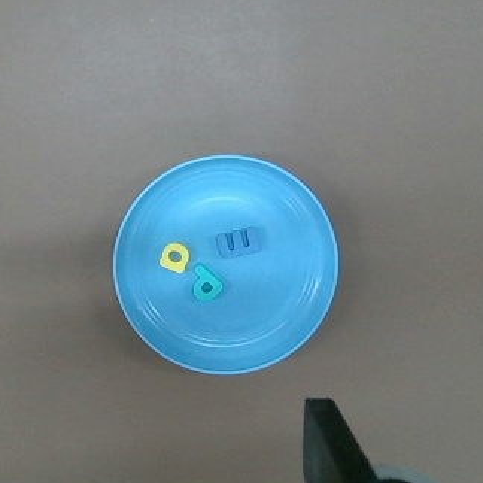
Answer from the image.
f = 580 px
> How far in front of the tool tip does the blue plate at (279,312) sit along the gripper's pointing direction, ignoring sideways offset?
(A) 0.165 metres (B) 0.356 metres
B
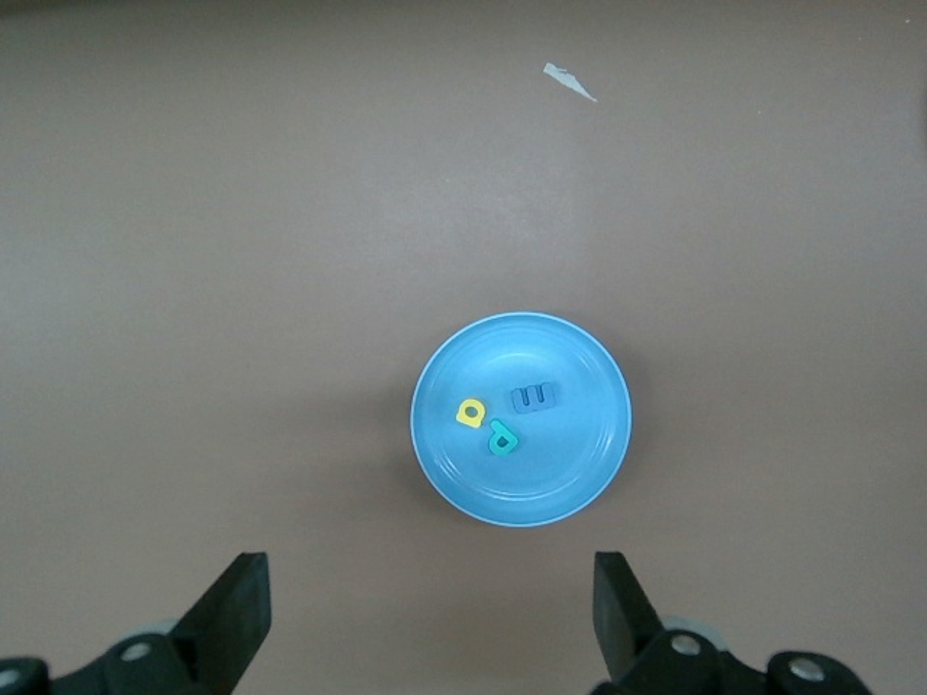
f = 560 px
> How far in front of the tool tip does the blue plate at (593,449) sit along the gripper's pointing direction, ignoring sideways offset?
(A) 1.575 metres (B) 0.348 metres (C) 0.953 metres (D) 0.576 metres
B
